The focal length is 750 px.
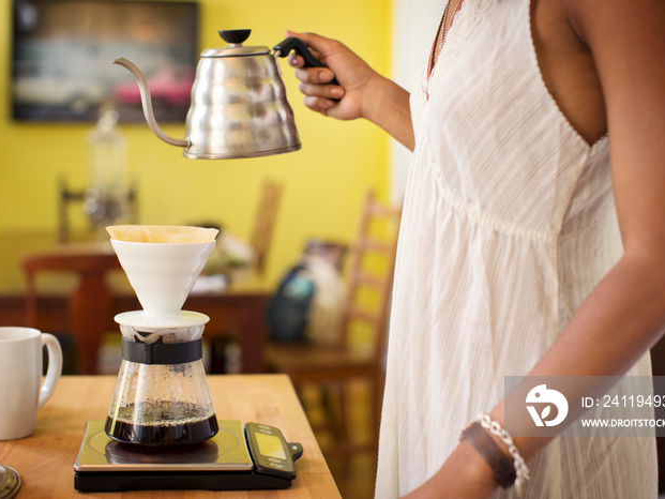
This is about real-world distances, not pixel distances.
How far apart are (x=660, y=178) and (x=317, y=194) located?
13.3ft

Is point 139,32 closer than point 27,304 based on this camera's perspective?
No

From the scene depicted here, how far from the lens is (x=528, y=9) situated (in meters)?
0.69

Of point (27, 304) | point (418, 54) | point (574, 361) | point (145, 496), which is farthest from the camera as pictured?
point (418, 54)

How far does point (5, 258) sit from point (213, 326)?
1077 mm

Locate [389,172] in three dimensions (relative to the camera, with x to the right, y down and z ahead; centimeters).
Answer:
(35, -47, 461)

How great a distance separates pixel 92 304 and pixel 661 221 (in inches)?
71.2

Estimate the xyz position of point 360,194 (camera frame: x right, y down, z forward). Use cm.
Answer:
(17, -34, 467)

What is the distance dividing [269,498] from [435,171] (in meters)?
0.38

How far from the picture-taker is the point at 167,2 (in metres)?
4.34

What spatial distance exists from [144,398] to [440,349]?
32 centimetres

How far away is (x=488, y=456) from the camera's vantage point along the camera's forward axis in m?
0.61

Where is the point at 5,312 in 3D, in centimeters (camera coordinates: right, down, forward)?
(-98, 19, 226)

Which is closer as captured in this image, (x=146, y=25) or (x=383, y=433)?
(x=383, y=433)

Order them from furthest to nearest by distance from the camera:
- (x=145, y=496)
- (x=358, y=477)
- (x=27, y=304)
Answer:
(x=358, y=477), (x=27, y=304), (x=145, y=496)

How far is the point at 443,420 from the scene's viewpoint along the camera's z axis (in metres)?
0.80

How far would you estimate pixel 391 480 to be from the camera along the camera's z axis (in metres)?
0.86

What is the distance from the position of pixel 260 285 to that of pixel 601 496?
71.3 inches

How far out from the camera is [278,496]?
30.9 inches

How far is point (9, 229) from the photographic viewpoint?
4186 mm

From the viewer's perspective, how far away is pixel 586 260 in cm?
78

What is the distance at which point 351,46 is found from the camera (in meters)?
4.52

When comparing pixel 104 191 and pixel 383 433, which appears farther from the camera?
pixel 104 191
